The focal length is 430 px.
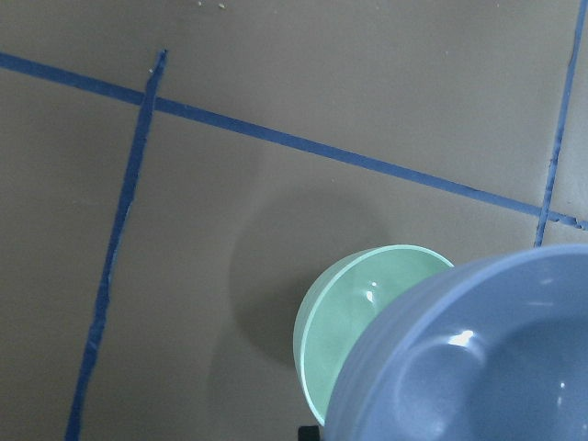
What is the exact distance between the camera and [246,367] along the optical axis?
33.6 centimetres

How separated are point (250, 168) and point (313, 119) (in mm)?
66

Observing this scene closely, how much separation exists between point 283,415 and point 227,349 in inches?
3.00

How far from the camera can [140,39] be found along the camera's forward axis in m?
0.30

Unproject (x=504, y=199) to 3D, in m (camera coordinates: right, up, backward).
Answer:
(0.203, 0.022, -0.411)

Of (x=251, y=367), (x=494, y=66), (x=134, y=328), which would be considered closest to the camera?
(x=134, y=328)

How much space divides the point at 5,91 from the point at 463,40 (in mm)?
365

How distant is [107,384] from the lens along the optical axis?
302mm

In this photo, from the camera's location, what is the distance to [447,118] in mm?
384

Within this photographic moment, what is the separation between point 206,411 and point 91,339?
0.10 m

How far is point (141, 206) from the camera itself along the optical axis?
302mm

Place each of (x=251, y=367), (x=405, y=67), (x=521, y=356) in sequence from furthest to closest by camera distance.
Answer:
(x=405, y=67)
(x=251, y=367)
(x=521, y=356)

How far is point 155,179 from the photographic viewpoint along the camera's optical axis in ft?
1.00

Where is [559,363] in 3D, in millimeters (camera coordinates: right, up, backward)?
(120, -64, -192)

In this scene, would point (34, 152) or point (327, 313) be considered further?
point (327, 313)

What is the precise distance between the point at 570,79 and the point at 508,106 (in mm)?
86

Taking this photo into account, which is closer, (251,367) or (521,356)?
(521,356)

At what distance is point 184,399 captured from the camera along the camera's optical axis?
32.1cm

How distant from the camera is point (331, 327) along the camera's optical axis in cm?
34.1

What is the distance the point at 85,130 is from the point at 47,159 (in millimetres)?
31

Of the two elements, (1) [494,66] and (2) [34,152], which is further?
(1) [494,66]

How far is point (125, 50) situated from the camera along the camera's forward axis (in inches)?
11.53

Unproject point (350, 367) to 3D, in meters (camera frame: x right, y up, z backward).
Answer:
(0.023, -0.059, -0.174)
